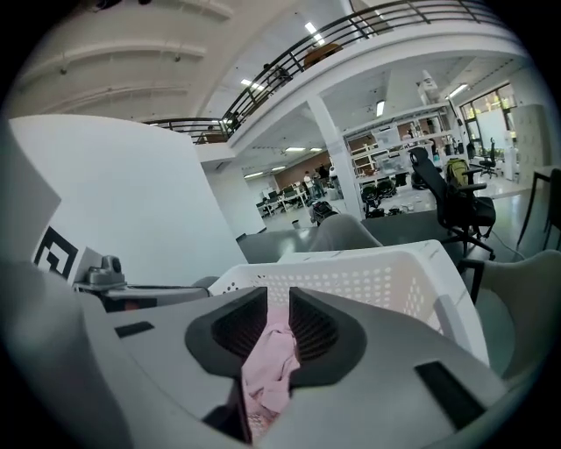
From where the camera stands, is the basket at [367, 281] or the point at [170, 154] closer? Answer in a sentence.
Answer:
It looks like the basket at [367, 281] is nearer.
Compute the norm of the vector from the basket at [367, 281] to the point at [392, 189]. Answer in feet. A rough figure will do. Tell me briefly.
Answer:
About 8 ft.
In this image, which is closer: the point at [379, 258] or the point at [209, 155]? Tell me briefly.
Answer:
The point at [379, 258], it seems.
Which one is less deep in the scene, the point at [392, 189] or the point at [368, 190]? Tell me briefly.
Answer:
The point at [392, 189], I think.
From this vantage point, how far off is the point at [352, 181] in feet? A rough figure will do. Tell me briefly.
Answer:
7 ft from the camera.
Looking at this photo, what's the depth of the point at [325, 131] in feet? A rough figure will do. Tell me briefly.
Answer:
About 6 ft from the camera.
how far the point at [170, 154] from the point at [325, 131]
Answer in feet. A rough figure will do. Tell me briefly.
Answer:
~7 ft
